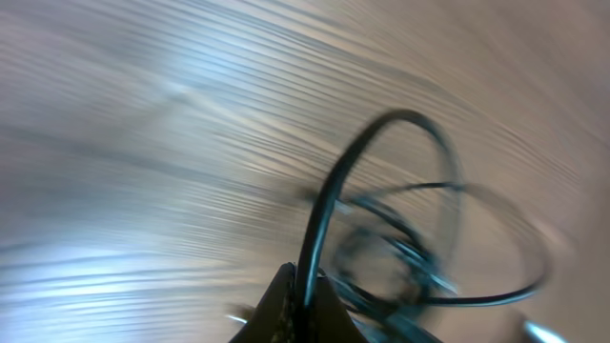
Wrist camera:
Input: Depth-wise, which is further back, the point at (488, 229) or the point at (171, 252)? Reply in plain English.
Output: The point at (488, 229) lies farther out.
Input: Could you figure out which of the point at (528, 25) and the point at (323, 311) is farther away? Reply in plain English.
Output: The point at (528, 25), by depth.
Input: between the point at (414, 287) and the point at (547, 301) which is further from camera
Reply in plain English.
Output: It's the point at (547, 301).
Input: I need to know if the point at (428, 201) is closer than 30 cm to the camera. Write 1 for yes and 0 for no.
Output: 0
